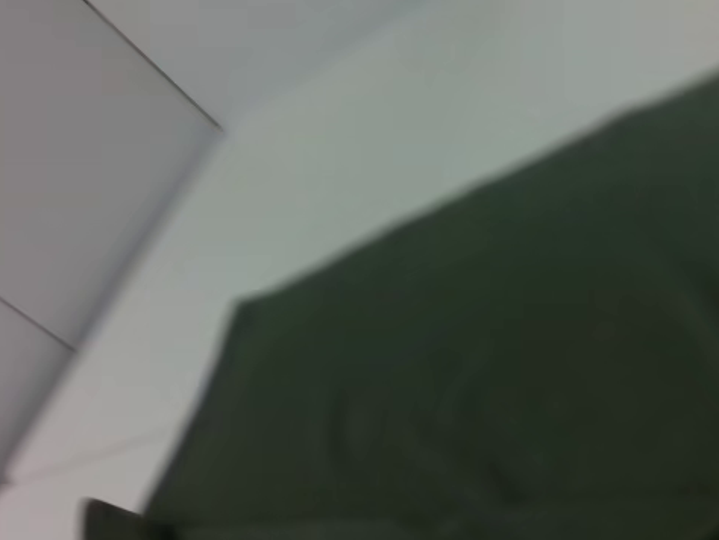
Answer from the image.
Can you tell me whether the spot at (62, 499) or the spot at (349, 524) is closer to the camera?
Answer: spot at (349, 524)
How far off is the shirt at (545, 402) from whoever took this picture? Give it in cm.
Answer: 44.7
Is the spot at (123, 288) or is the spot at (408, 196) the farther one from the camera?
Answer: spot at (123, 288)
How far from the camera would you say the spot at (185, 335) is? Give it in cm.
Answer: 86.4
